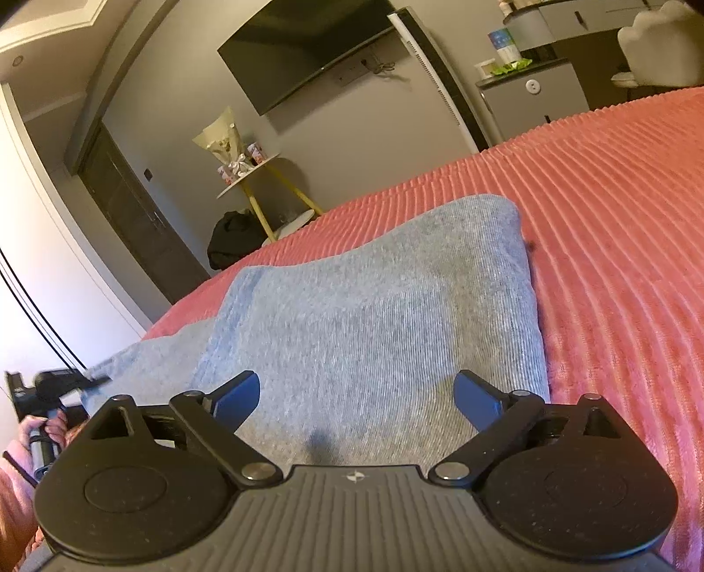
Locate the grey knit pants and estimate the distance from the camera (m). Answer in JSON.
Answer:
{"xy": [374, 317], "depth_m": 0.196}

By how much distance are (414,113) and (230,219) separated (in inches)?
50.99

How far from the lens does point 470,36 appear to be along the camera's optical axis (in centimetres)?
106.0

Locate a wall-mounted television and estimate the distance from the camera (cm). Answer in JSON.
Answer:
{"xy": [308, 53], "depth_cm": 131.2}

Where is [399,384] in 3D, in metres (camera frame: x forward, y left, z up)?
(0.161, -0.022, -0.042)

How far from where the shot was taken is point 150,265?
291.4 centimetres

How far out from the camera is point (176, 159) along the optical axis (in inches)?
80.17

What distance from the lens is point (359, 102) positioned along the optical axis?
5.005ft

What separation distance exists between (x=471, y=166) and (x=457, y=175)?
2.5 centimetres

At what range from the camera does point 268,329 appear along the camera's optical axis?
10.05 inches

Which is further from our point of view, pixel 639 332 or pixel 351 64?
pixel 351 64

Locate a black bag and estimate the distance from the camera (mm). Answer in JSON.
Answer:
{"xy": [233, 240], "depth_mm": 1939}

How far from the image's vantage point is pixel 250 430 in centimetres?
19.5

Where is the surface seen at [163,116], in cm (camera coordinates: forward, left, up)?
(180.9, 136.0, 130.7)

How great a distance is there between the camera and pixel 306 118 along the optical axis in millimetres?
1650

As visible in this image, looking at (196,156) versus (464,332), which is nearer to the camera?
(464,332)

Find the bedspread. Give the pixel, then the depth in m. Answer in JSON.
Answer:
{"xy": [616, 220], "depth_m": 0.163}

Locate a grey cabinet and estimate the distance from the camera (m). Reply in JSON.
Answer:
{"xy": [533, 101], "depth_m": 0.904}

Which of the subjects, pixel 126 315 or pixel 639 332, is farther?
pixel 126 315

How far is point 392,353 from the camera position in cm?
17.7

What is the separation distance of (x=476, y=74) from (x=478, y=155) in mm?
1187

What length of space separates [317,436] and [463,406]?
0.08 m
